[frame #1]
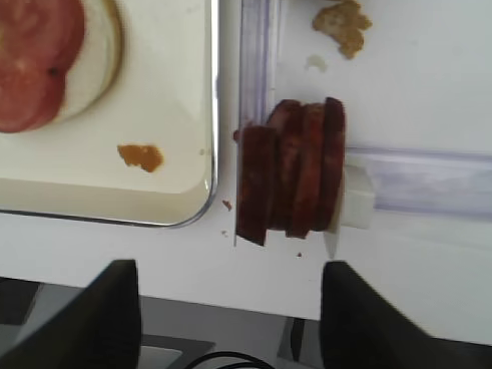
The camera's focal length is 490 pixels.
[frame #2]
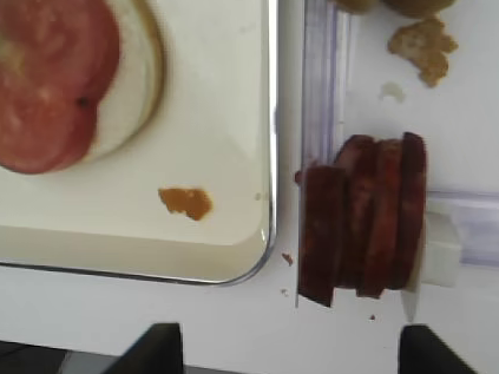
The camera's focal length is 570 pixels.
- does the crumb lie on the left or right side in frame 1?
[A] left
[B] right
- [B] right
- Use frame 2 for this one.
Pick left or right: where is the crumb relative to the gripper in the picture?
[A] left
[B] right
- [B] right
